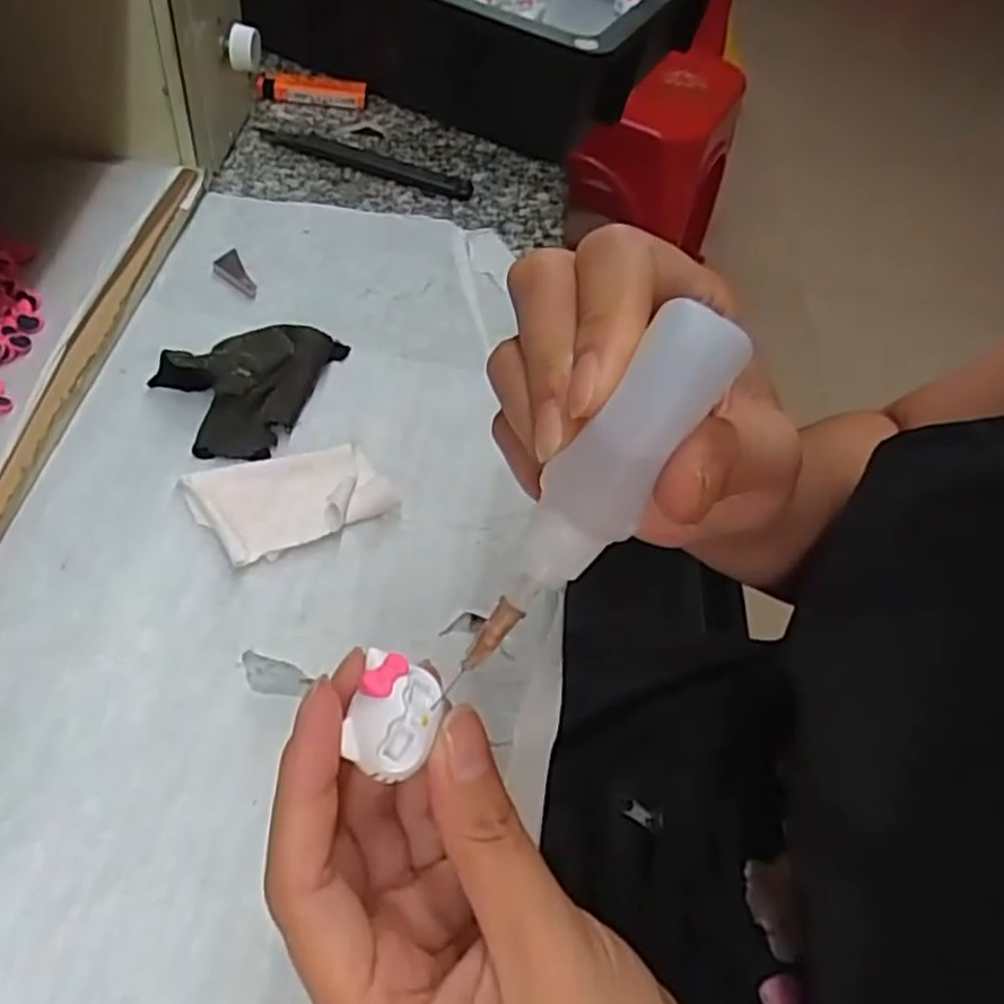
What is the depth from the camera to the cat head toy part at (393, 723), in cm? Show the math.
Edge pixels: (408, 658), (368, 776)
Physical size parallel to the image plane ≈ 2.8 cm
Size in pixels = sqrt((408 - 368)^2 + (776 - 658)^2) = 125 px
Focal length ≈ 780 px
Distance from the camera = focal length * physical size / size in pixels = 780 * 2.8 / 125 = 17.5 cm
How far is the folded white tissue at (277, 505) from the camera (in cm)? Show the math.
Edge pixels: (199, 525), (375, 470)
Physical size parallel to the image plane ≈ 7.9 cm
Size in pixels = sqrt((375 - 199)^2 + (525 - 470)^2) = 184 px
Distance from the camera = focal length * physical size / size in pixels = 780 * 7.9 / 184 = 33.5 cm
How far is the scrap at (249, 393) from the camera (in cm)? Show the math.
Edge pixels: (149, 387), (341, 343)
Physical size parallel to the image plane ≈ 9.3 cm
Size in pixels = sqrt((341 - 149)^2 + (387 - 343)^2) = 197 px
Distance from the camera = focal length * physical size / size in pixels = 780 * 9.3 / 197 = 36.8 cm
